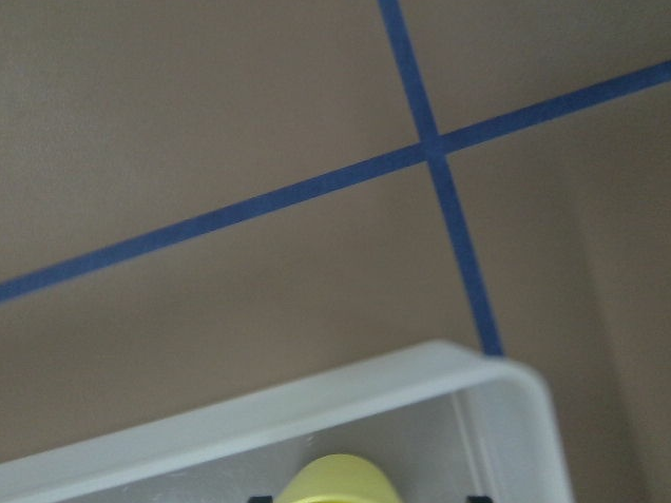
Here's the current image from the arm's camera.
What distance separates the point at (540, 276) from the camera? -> 24.8 centimetres from the camera.
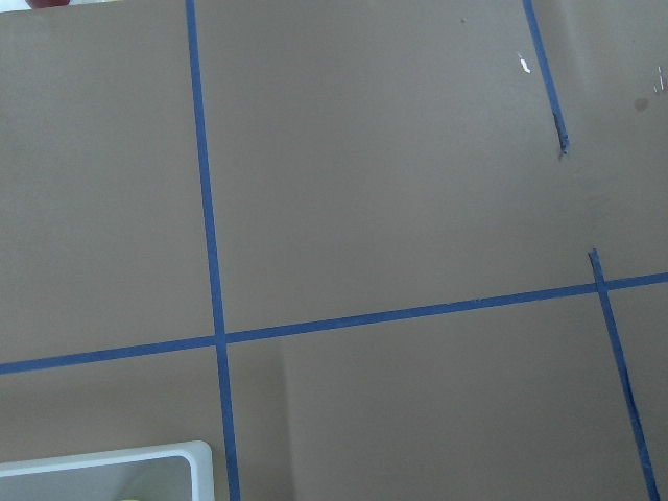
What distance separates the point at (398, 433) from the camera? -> 47.1 centimetres from the camera.
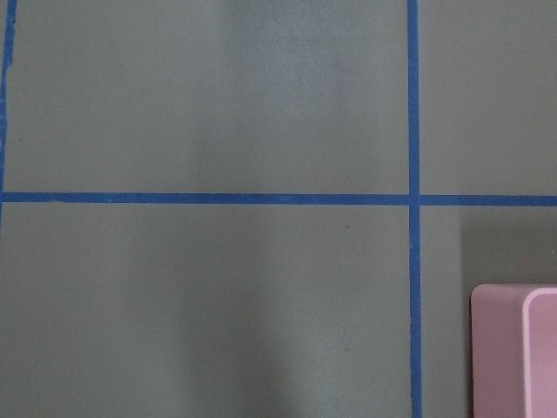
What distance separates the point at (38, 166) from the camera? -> 39.3 centimetres from the camera.
